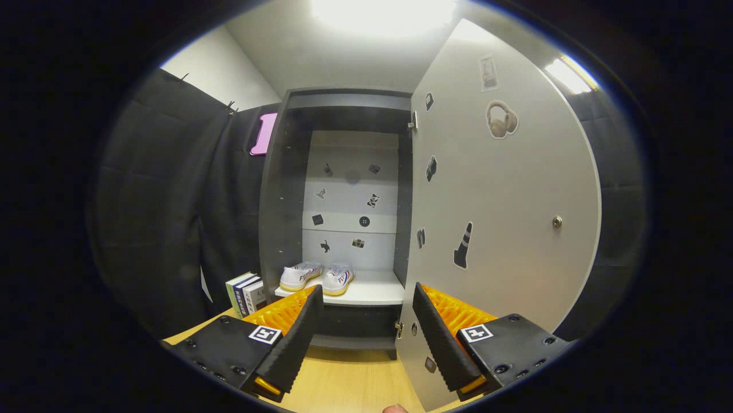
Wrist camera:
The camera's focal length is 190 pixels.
Q1. From this vantage point, how far off is the spot at [332, 118]?
A1. Around 21.5 inches.

Q2. Looking at this photo, is the spot at [446, 204] farther from the camera than the grey shoe cabinet at [279, 189]?
A2. No.

Q3. Checking: how far is the spot at [424, 194] from my camera right now?
A3. Around 13.8 inches.

Q4. quick q: the spot at [435, 190] under 20 inches from the cam?
A4. Yes.

Q5. Now find how far the spot at [424, 194] is from the grey shoe cabinet at [279, 189].
A5. Around 14.3 inches.

Q6. Between the spot at [219, 188] and the spot at [306, 238], which is nearer the lens?
A6. The spot at [306, 238].

